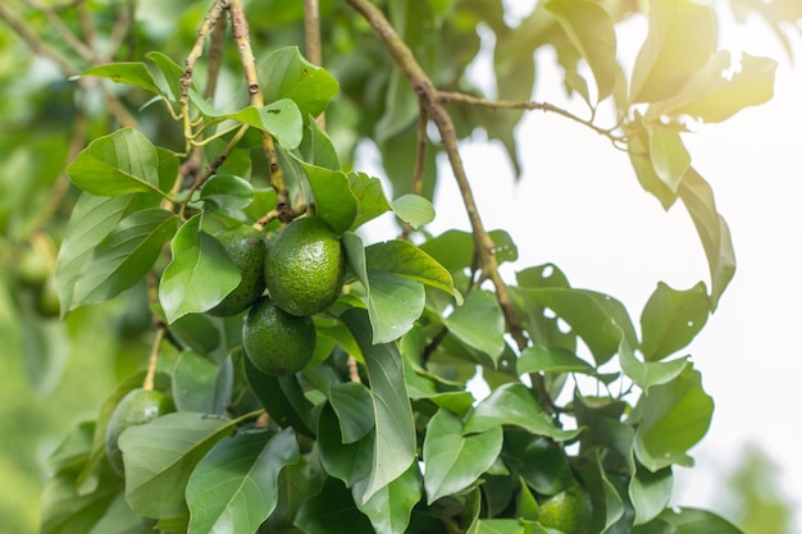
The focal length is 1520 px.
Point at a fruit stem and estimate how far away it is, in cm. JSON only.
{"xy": [154, 357], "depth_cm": 155.5}
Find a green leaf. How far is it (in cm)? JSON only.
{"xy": [386, 406], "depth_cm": 126.1}
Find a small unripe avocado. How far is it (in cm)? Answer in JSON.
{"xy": [305, 267], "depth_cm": 122.7}
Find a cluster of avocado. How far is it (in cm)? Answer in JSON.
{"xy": [287, 290], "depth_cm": 123.9}
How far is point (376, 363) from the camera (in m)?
1.282
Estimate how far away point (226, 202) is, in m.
1.312
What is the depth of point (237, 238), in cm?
129.3
